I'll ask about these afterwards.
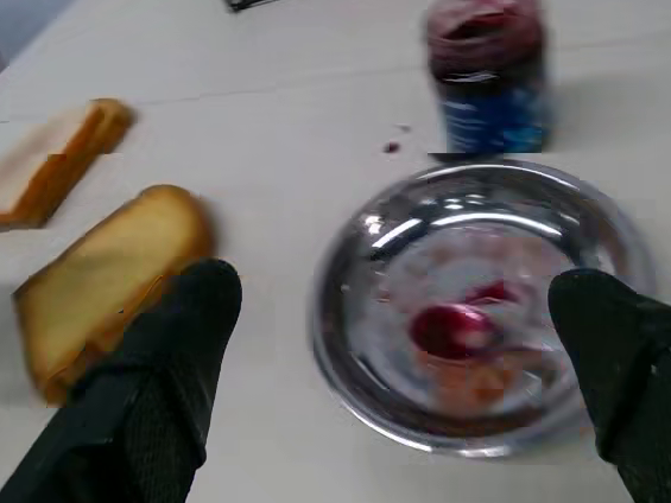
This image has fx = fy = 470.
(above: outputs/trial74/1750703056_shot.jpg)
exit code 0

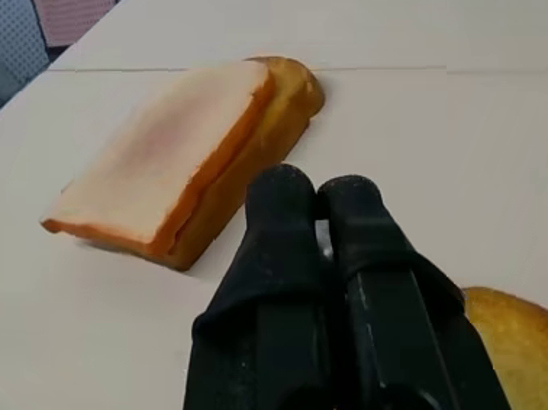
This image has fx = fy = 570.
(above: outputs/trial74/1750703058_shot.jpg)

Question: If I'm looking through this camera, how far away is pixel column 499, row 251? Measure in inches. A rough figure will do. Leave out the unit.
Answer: 8

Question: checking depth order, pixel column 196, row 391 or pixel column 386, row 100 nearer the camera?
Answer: pixel column 196, row 391

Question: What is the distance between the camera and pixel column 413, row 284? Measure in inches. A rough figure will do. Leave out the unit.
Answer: 3

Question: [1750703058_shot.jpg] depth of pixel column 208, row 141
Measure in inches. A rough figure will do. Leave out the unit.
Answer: 11

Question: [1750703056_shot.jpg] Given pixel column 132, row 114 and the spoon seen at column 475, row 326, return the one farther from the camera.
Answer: pixel column 132, row 114

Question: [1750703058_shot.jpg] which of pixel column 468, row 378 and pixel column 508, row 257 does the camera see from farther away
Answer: pixel column 508, row 257

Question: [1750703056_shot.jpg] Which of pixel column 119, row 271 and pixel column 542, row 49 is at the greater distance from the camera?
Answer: pixel column 119, row 271

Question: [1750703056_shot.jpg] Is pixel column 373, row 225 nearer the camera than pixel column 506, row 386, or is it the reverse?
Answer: pixel column 506, row 386

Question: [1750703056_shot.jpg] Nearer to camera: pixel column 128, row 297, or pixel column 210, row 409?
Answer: pixel column 210, row 409

